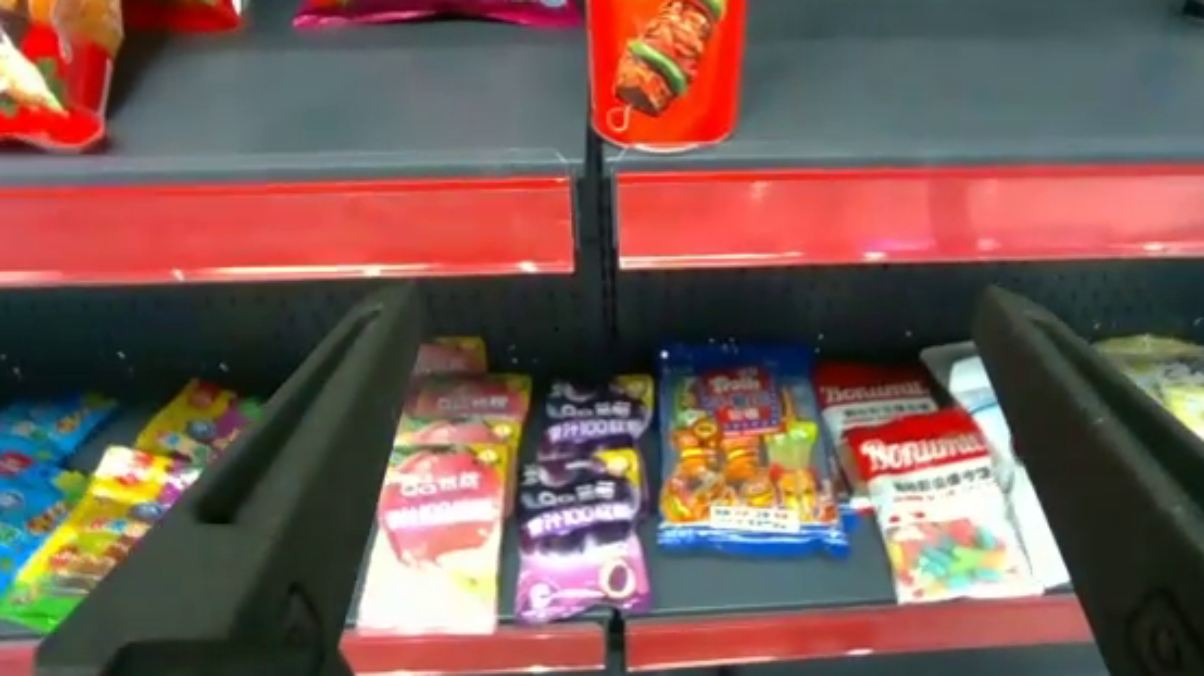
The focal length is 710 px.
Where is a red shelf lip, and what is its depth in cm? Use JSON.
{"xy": [1198, 209], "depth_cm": 30.3}
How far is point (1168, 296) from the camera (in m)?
0.780
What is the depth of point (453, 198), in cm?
28.7
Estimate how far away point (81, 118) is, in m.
0.304
